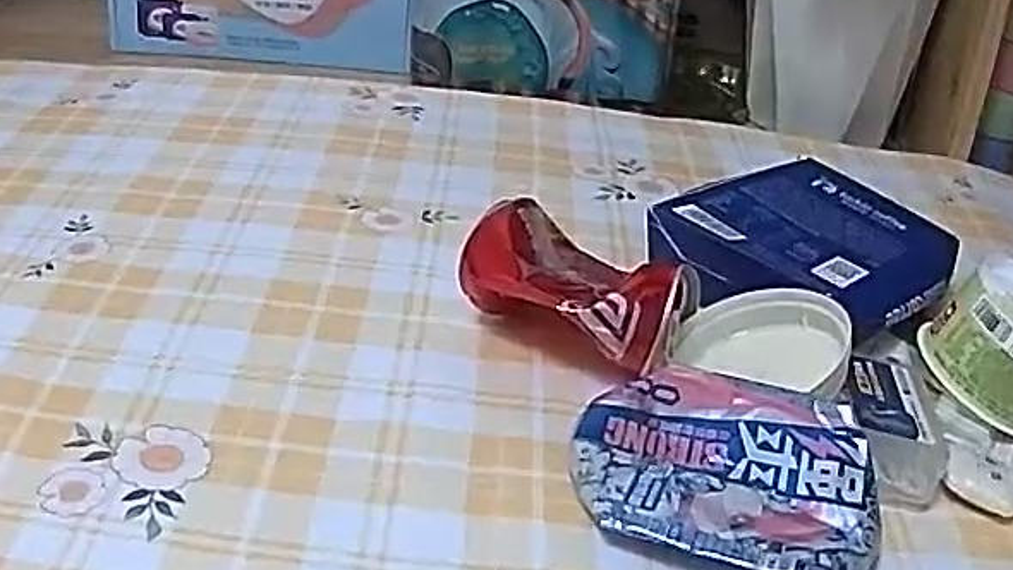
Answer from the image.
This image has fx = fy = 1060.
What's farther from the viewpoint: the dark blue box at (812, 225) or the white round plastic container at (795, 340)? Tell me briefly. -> That would be the dark blue box.
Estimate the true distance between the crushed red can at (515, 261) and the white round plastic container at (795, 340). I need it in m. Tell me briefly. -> About 0.134 m, straight-line.
